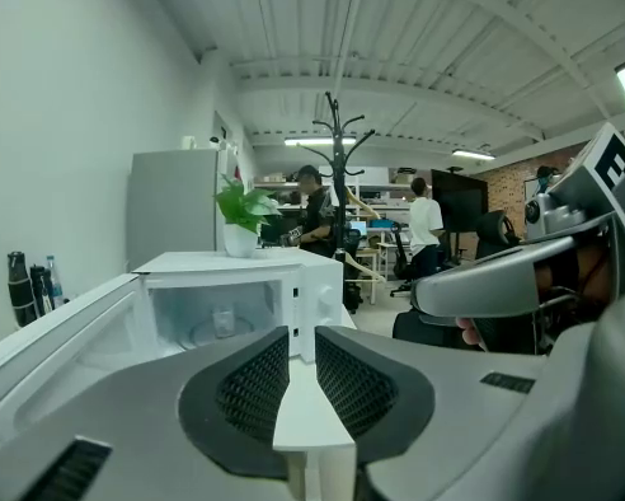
**Which would the camera see as farther away: the spot at column 358, row 204 or the spot at column 334, row 56?**
the spot at column 334, row 56

**What's the spatial distance between the spot at column 358, row 204 and the spot at column 201, row 71?**
roughly 1.883m

**Would the spot at column 226, row 181 be more than 0.23m from the camera in this shot?**
yep

**Estimate the camera's range to the spot at column 201, row 71.**
roughly 1.149m

**From the camera, how far is the spot at column 301, row 312?**
roughly 0.429m

**what is distance of the spot at column 325, row 295 to the camera**
roughly 0.419m

